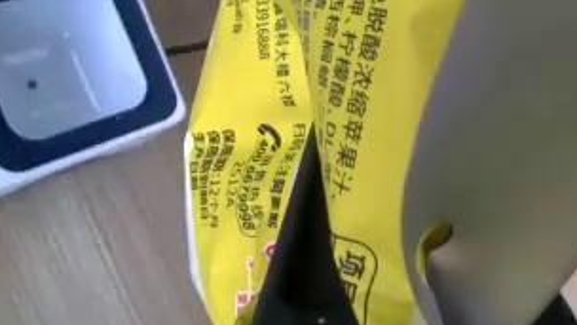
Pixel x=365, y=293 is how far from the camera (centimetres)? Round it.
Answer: Pixel x=365, y=293 sits about 7 centimetres away.
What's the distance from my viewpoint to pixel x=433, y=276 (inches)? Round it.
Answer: Close to 3 inches.
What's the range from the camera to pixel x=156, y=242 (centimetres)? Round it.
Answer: I'd say 37 centimetres.
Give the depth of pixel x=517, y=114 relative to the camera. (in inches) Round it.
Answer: Looks like 2 inches.
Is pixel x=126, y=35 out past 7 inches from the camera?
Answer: Yes
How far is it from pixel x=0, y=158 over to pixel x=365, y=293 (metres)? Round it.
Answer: 0.25 metres or so.
